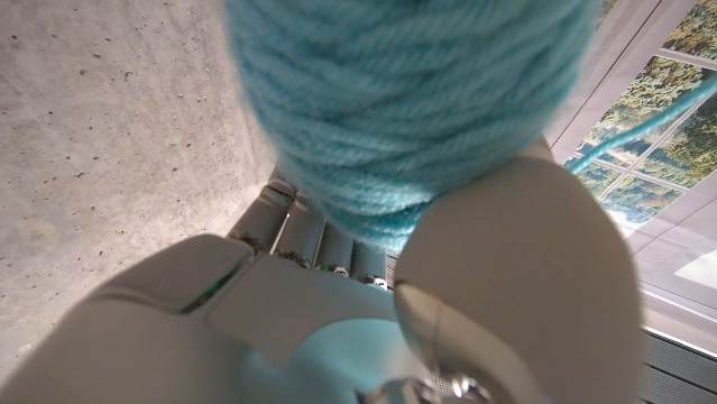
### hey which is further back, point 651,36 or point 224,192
point 224,192

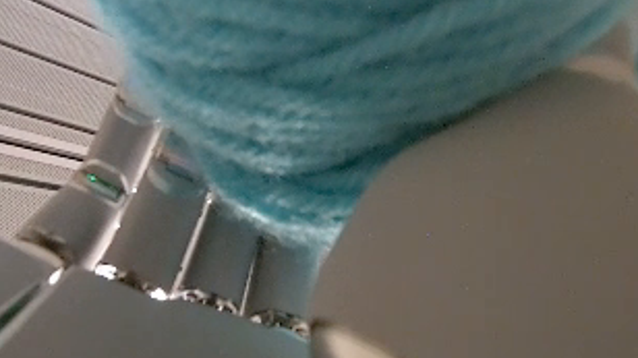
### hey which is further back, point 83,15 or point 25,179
point 83,15

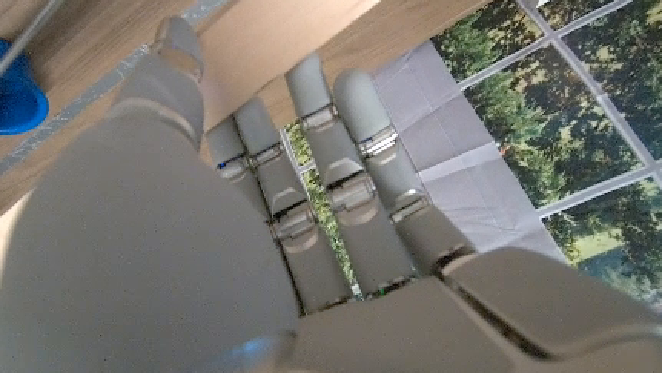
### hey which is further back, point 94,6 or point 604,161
point 604,161

